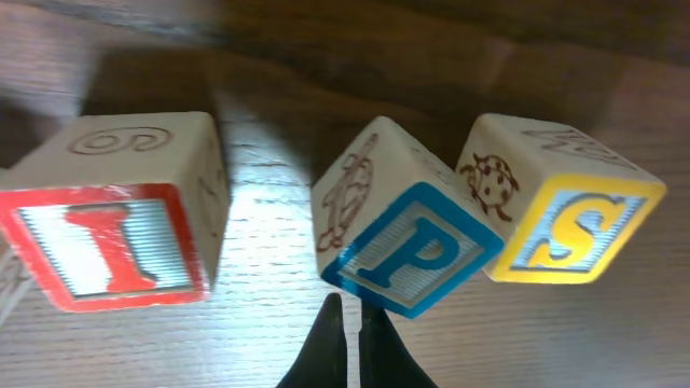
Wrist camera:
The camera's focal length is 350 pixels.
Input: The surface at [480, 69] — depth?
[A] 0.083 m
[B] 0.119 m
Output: [A] 0.083 m
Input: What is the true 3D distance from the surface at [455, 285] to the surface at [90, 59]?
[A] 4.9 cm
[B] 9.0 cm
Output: [B] 9.0 cm
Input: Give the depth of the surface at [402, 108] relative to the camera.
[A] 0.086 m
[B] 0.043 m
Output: [A] 0.086 m
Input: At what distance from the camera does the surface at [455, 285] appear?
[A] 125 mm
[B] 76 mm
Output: [B] 76 mm
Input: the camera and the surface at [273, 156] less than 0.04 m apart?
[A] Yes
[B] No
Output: [B] No
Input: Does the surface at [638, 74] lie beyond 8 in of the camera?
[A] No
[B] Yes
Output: [A] No
